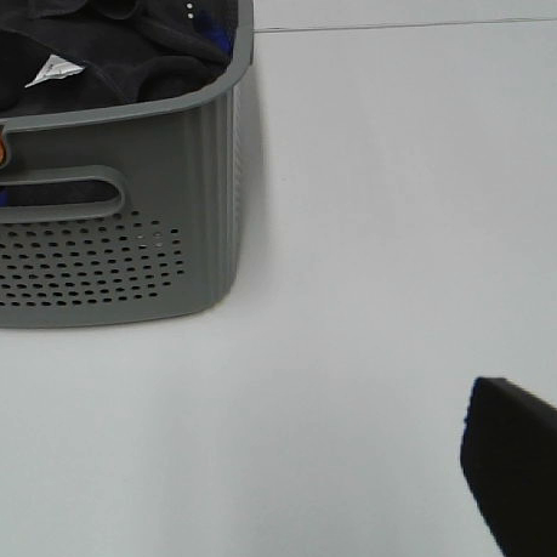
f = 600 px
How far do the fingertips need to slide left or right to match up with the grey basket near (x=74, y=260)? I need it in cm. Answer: Estimate: 9.1 centimeters to the left.
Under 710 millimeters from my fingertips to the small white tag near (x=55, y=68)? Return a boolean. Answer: true
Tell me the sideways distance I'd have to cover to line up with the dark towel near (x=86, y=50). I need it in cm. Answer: Just about 10.5 centimeters to the left.
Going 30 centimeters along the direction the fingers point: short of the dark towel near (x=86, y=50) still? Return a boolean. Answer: true
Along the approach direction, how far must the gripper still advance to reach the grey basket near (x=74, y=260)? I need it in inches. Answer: 9.6 inches from the fingertips.
